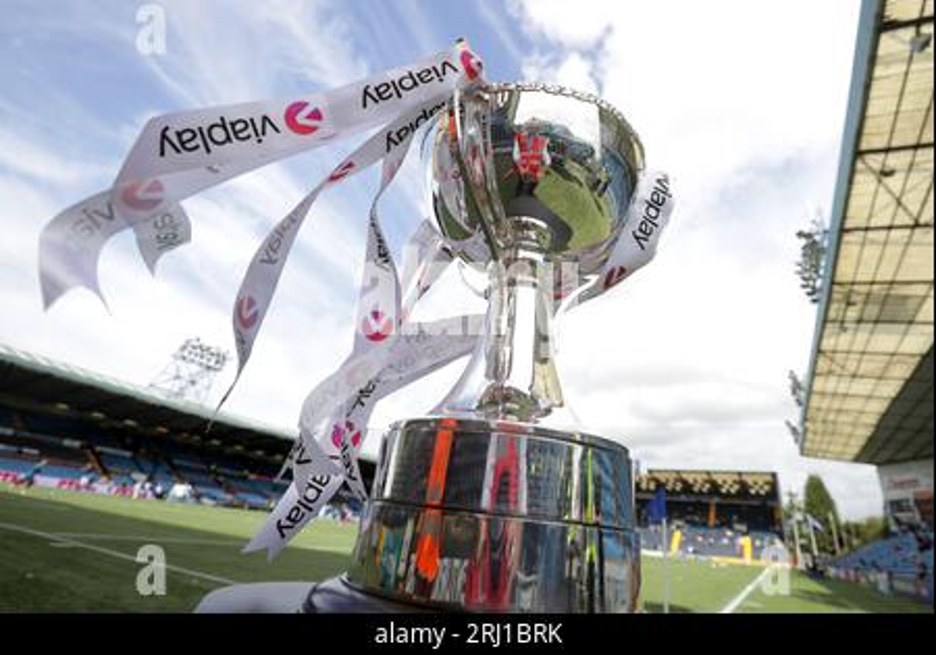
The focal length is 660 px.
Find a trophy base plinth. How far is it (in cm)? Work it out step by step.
Position in the image: (498, 520)
Opposite edges: (362, 514), (633, 527)
Size in the image = sqrt((633 - 362)^2 + (527 - 514)^2) = 271 px
Actual size: about 27.8 cm
Depth = focal length * actual size / size in the image = 660 * 27.8 / 271 = 67.7 cm
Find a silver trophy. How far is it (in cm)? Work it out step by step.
Position in the image: (508, 404)
Opposite edges: (458, 608), (558, 88)
Size in the image = sqrt((558 - 458)^2 + (608 - 88)^2) = 530 px
Actual size: about 56.3 cm
Depth = focal length * actual size / size in the image = 660 * 56.3 / 530 = 70.1 cm
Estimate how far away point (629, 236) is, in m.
0.785
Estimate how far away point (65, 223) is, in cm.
64.5
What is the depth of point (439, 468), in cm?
68.7
